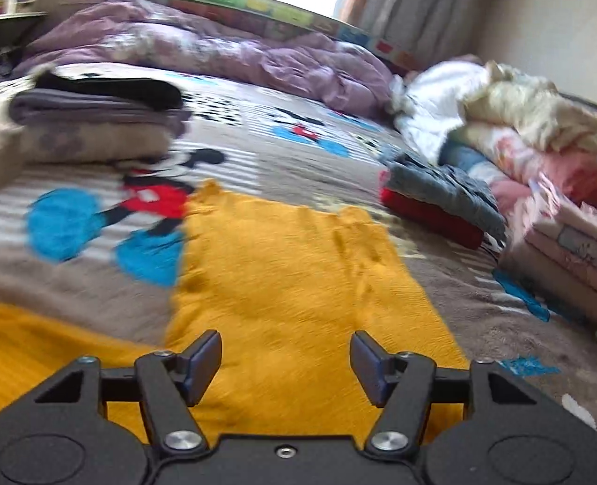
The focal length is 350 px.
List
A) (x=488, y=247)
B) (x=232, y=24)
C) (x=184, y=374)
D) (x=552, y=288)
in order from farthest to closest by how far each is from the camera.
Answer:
1. (x=232, y=24)
2. (x=488, y=247)
3. (x=552, y=288)
4. (x=184, y=374)

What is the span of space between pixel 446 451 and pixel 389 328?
0.218 metres

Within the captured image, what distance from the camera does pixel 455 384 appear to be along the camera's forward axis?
84 millimetres

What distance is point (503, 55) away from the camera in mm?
1517

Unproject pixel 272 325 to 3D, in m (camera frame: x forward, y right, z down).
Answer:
(0.252, -0.019, 0.061)

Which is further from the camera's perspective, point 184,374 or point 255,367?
point 255,367

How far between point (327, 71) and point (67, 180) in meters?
1.371

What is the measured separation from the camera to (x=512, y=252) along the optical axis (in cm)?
51.3

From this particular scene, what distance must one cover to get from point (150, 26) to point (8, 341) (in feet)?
4.900

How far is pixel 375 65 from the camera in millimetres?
1501

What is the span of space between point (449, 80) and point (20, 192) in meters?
1.374

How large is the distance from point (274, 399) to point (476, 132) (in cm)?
105.1

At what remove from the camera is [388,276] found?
0.328 metres

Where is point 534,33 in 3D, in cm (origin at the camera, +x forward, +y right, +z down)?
(129.6, 127.8, -114.3)

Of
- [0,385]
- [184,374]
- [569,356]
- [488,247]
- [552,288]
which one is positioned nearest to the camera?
[184,374]

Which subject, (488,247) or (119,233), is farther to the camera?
(488,247)

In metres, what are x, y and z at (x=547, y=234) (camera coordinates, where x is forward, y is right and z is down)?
(0.475, 0.417, -0.018)

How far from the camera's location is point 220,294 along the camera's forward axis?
25.8cm

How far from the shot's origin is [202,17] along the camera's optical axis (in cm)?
138.8

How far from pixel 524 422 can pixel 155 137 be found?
488mm

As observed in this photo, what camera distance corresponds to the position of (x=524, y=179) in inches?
30.67

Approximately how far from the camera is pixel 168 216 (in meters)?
0.342

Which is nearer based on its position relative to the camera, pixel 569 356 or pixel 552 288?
pixel 569 356
